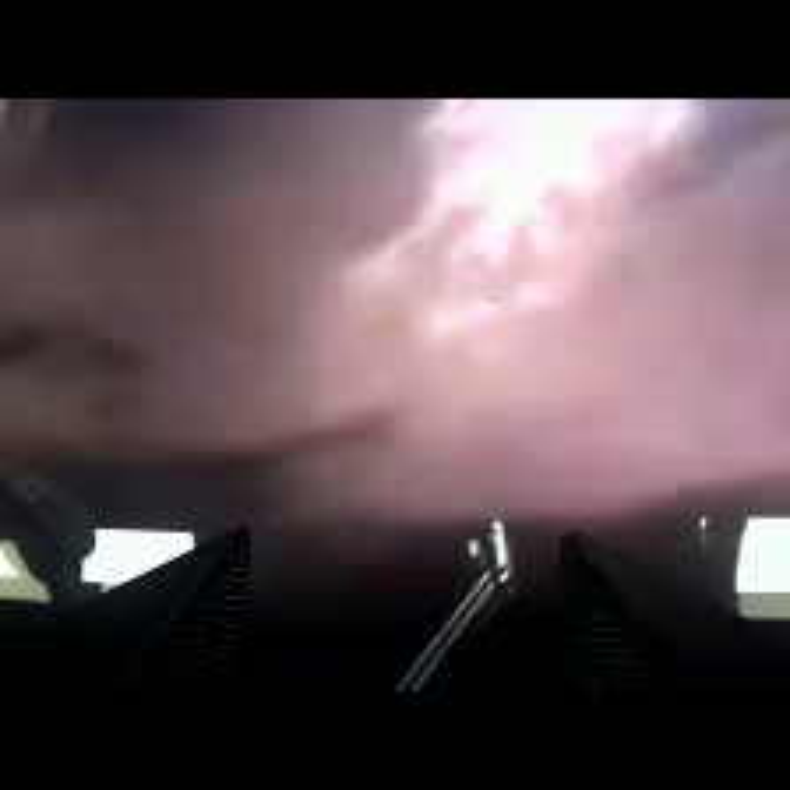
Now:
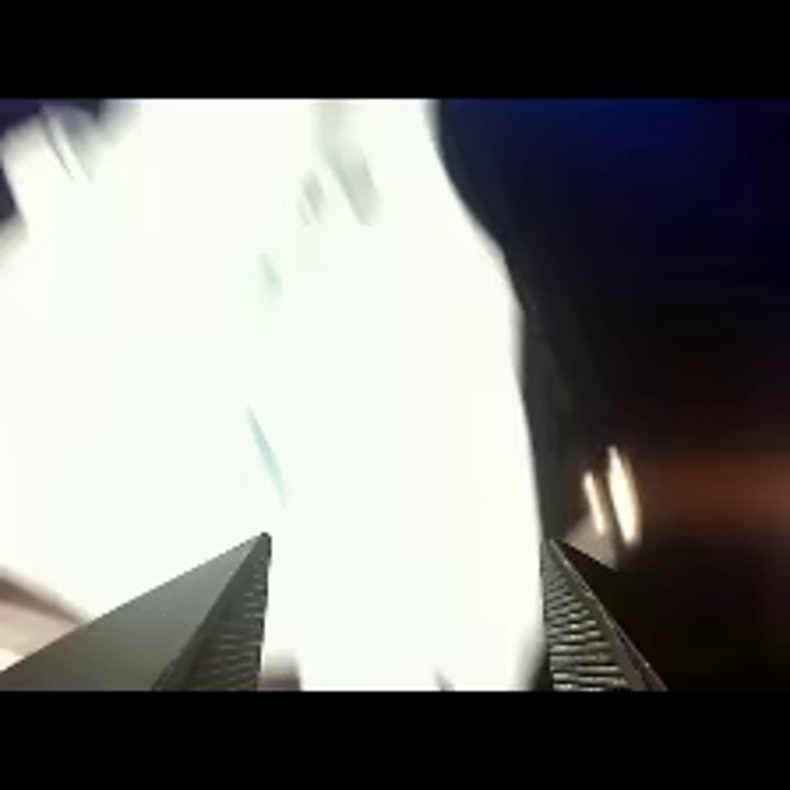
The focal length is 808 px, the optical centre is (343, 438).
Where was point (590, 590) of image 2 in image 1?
on the gripper
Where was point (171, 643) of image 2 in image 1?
on the gripper
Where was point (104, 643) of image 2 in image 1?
on the gripper
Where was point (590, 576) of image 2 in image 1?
on the gripper
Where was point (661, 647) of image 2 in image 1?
on the gripper
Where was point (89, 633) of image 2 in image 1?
on the gripper
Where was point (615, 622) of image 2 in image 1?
on the gripper
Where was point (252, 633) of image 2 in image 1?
on the gripper
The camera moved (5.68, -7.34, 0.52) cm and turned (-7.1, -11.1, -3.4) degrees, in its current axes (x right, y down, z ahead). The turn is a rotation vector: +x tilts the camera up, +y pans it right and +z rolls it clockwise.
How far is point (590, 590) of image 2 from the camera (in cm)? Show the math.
Match in image 1: it moves with the camera, so can't triangulate
Depth by eye ≈ 13.6 cm
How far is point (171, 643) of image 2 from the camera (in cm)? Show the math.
Match in image 1: it moves with the camera, so can't triangulate
Depth by eye ≈ 11.7 cm
